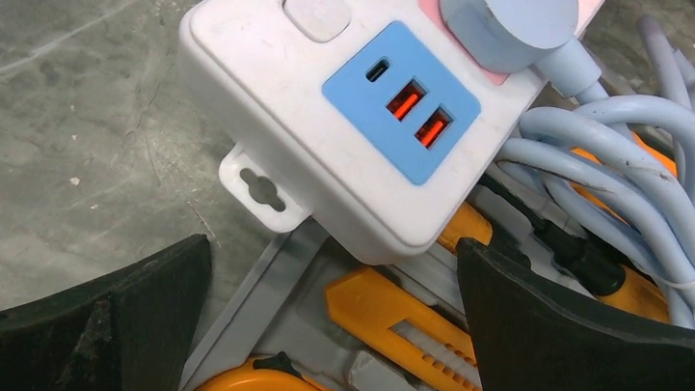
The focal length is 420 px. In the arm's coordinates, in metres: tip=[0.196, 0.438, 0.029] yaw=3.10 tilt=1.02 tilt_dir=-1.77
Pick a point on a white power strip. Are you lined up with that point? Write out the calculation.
White power strip: at (318, 41)
Spot straight below the gripper: (331, 245)
Offset right in the picture ≈ -0.014 m
Offset up in the picture ≈ 0.049 m
Picture right, in the arm's axes = (cos(yaw), sin(yaw)) = (cos(3.10), sin(3.10)) = (-0.999, 0.042)
Picture up, in the arm's axes = (-sin(yaw), cos(yaw)) = (-0.042, -0.999)
Move = offset right × picture right + offset up × picture up = -0.014 × (-0.999, 0.042) + 0.049 × (-0.042, -0.999) = (0.012, -0.050) m
New position = tip + move = (0.196, 0.438) + (0.012, -0.050) = (0.208, 0.388) m
Distance to move = √(0.012² + (-0.050)²) = 0.051 m
Lined up (within 0.02 m)? 0.051 ≥ 0.02, so no
